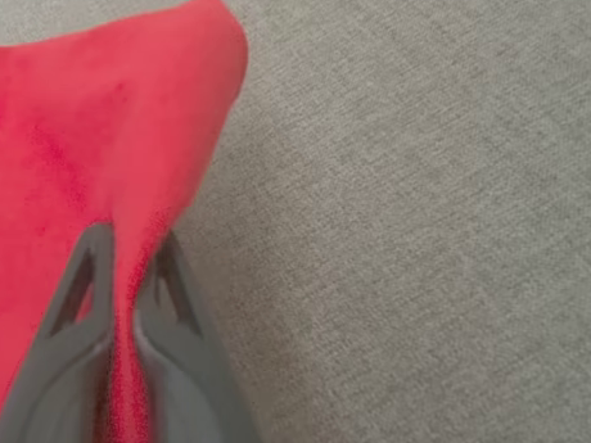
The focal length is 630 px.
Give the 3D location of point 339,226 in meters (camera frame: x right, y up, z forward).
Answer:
(0.011, -0.001, 0.175)

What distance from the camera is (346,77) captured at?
19.9cm

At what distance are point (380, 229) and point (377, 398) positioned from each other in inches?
1.73

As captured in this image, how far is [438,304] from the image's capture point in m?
0.158

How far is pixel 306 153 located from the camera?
18.8cm

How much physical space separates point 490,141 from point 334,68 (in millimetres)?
51

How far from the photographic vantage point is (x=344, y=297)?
164 millimetres

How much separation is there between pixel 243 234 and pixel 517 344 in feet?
0.232

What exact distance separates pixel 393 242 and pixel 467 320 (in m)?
0.026

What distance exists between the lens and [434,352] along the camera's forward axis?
0.497ft

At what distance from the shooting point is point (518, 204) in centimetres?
16.8

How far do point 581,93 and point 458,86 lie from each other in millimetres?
29

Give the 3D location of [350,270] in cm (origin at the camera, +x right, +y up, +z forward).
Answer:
(1.3, -1.2, 16.8)

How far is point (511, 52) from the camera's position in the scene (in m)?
0.191

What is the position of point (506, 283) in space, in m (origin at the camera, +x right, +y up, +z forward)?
(0.046, -0.013, 0.157)

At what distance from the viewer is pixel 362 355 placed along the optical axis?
15.5 cm

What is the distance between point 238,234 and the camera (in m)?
0.179
